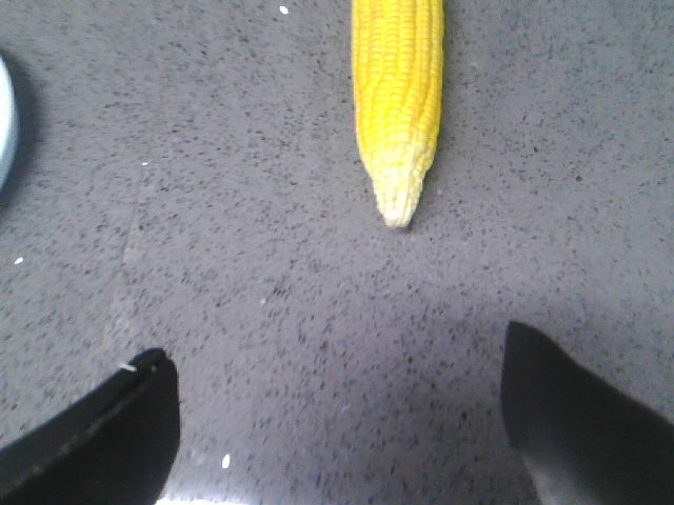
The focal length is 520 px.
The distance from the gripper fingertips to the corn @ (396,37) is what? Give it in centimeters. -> ~19.9 centimeters
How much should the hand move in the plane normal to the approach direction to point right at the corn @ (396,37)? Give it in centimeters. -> right: 2.7 centimeters, then up: 7.5 centimeters
